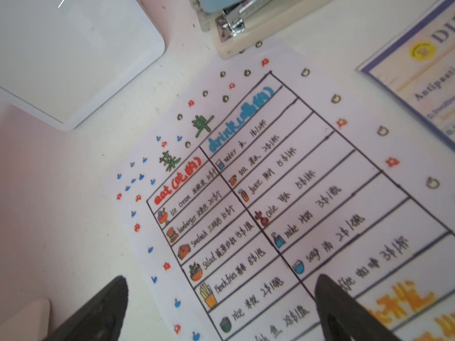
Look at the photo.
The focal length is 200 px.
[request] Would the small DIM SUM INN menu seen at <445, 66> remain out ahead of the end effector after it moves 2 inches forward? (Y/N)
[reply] Y
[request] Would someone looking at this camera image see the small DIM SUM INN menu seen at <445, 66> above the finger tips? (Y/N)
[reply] Y
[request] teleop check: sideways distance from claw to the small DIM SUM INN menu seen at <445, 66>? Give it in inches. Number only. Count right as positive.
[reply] 5.3
